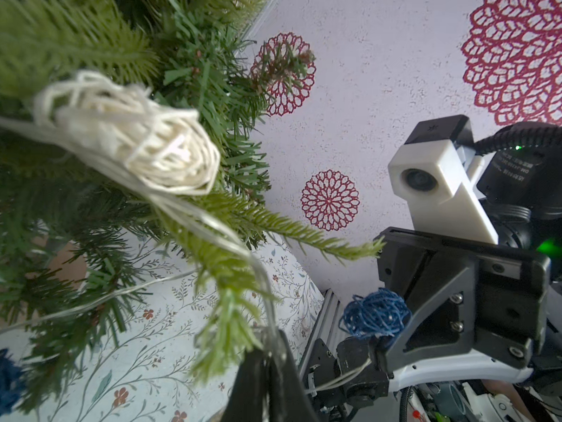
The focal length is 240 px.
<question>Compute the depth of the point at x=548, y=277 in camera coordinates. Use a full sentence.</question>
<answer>The distance between the camera and the point at x=548, y=277 comes out to 13.2 cm.</answer>
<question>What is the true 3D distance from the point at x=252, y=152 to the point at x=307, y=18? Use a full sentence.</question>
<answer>Measured in 3D, the distance from the point at x=252, y=152 to the point at x=307, y=18 is 68.6 cm.</answer>
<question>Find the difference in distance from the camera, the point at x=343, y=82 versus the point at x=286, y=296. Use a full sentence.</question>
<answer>From the camera, the point at x=343, y=82 is more distant than the point at x=286, y=296 by 9.2 cm.</answer>
